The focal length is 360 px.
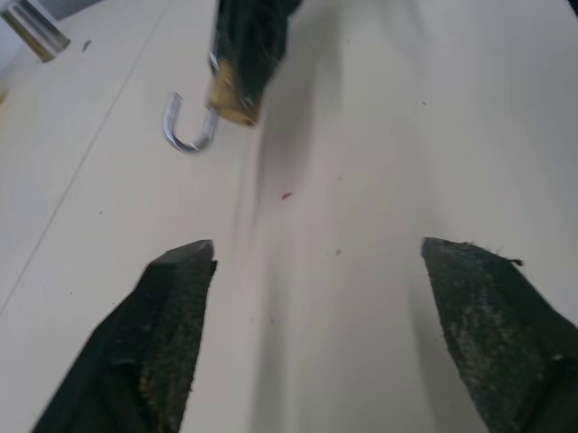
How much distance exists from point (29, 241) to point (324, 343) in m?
0.28

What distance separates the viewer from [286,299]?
171 millimetres

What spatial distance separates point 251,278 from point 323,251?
0.04 m

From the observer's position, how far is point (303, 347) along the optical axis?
156mm

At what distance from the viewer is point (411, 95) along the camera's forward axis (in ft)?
0.67

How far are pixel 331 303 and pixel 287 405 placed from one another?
46 mm

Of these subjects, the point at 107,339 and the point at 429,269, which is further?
the point at 429,269

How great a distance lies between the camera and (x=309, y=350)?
154 millimetres

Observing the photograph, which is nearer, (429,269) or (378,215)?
(429,269)

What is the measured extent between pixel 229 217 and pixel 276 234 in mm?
37

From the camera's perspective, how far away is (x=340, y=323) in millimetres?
154

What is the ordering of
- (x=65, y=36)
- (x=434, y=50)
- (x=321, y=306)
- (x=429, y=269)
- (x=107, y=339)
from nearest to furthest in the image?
(x=107, y=339) < (x=429, y=269) < (x=321, y=306) < (x=434, y=50) < (x=65, y=36)

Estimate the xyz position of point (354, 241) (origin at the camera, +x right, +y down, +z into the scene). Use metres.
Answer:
(0.032, 0.011, 0.172)

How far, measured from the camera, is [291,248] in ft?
0.61

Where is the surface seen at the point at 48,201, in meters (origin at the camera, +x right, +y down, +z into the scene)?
(-0.219, -0.015, 0.321)

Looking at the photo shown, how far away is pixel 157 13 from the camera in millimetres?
486

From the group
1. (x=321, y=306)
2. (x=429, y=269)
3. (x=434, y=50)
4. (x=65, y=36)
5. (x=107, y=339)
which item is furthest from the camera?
(x=65, y=36)

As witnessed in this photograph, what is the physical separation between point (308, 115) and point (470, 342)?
18.5 centimetres

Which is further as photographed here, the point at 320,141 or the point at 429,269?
the point at 320,141

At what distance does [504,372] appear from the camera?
6.5cm

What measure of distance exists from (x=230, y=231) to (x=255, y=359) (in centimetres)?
7.7

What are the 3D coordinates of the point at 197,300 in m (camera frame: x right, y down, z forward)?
(-0.022, 0.020, 0.085)

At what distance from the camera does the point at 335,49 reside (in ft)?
0.85
